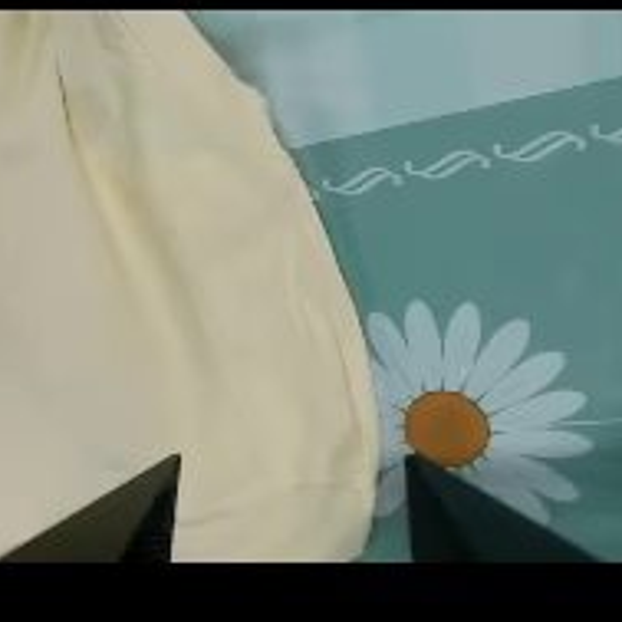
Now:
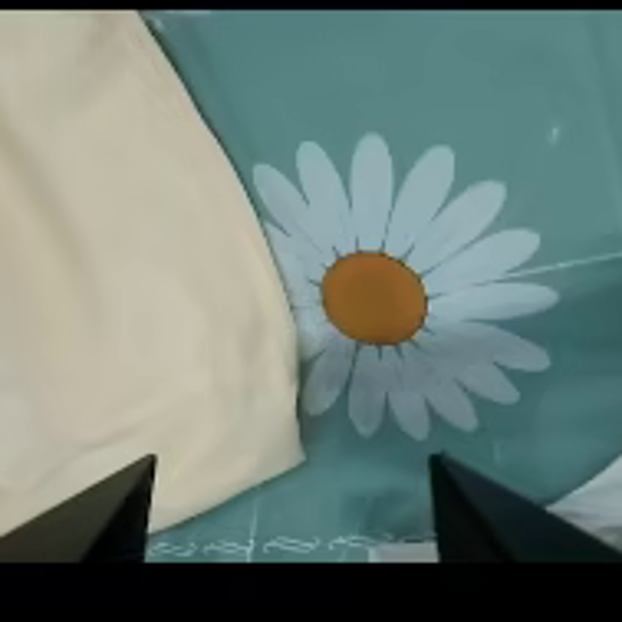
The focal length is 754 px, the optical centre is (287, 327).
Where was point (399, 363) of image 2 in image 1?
hidden
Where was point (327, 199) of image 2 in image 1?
[424, 346]
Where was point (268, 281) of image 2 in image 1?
[364, 403]
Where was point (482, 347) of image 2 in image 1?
[528, 478]
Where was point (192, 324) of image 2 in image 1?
[291, 429]
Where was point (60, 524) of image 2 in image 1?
on the gripper
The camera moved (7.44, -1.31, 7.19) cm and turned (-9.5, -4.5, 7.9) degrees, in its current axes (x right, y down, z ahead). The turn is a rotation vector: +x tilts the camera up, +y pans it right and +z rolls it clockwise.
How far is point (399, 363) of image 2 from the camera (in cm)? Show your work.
In image 1: hidden, so can't triangulate
Depth ≈ 29.6 cm
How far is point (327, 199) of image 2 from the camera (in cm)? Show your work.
In image 1: (424, 346)
Lens distortion: small
Corrected for the turn = (424, 346) rotated by (9.5, 4.5, -7.9) degrees = (481, 196)
Disparity in x = 481 − 327 = 154 px
Pixels from centre = 481 − 287 = 194 px
Depth = (focal length × move right − pixels from centre × move ahead) / disparity = (754 × 7.44 − 194 × 7.19) / 154 = (5609.76 − 1394.86) / 154 = 4214.9 / 154 = 27.4 cm
